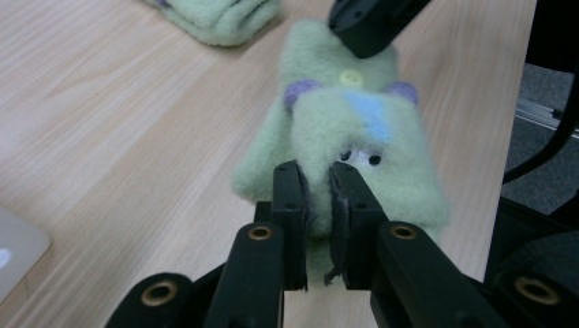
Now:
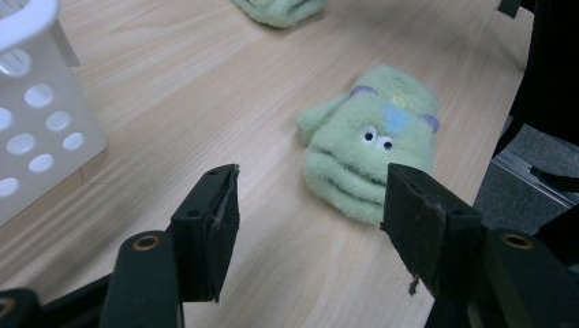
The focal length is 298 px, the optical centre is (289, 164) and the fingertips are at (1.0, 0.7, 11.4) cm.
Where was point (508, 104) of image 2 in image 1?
[518, 73]
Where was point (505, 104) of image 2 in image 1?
[515, 73]
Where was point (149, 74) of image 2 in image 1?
[93, 139]
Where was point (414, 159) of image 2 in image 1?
[415, 173]
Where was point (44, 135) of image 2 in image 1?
out of view
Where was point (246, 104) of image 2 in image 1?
[208, 149]
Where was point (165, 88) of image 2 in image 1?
[113, 151]
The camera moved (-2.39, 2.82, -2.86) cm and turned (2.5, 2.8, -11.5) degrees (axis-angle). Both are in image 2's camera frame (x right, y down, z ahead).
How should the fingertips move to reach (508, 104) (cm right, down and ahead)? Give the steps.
Same point in image 1: (518, 73)
Lens distortion: small
Without the rotation = (518, 73) rotated by (-2.5, -2.8, 11.5) degrees = (505, 134)
Parallax in y = 134 - 104 = 30 px
Pixels from centre = 134 - 164 = -30 px
Depth = (focal length · move down - pixels from centre · move ahead) / parallax = (298 · 2.82 - (-30) · (-2.86)) / 30 = (840.36 - 85.8) / 30 = 754.56 / 30 = 25.2 cm
Right of the camera ≈ 18.8 cm
Down from the camera ≈ -5.1 cm
From the fingertips = (right, down, depth) - fingertips = (18.8, -5.1, 25.2) - (1.0, 0.7, 11.4) = (17.8, -5.8, 13.8) cm
Would closing now pinch that exact spot? no
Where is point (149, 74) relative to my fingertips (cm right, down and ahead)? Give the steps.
Same point in image 1: (93, 139)
Lens distortion: small
Without the rotation = (93, 139) rotated by (-2.5, -2.8, 11.5) degrees = (81, 110)
Parallax in x = 81 - 149 = -68 px
Pixels from centre = 81 - 289 = -208 px
Depth = (focal length · move right - pixels from centre · move ahead) / parallax = (298 · (-2.39) - (-208) · (-2.86)) / (-68) = (-712.22 - 594.88) / (-68) = -1307.1 / (-68) = 19.2 cm
Right of the camera = (x - centre x) · depth / focal length = (149 - 289) · 19.2 / 298 = -9.0 cm
Down from the camera = (y - centre y) · depth / focal length = (74 - 164) · 19.2 / 298 = -5.8 cm
From the fingertips = (right, down, depth) - fingertips = (-9.0, -5.8, 19.2) - (1.0, 0.7, 11.4) = (-10.0, -6.5, 7.8) cm
Would closing now pinch that exact spot? no
